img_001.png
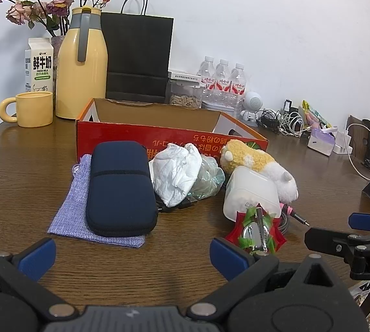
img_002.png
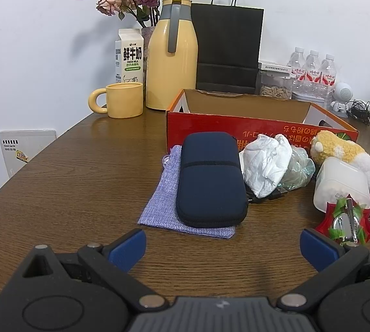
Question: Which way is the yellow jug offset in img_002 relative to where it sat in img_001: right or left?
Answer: right

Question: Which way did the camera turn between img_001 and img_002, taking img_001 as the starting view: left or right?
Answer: left

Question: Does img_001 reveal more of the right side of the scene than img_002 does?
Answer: yes

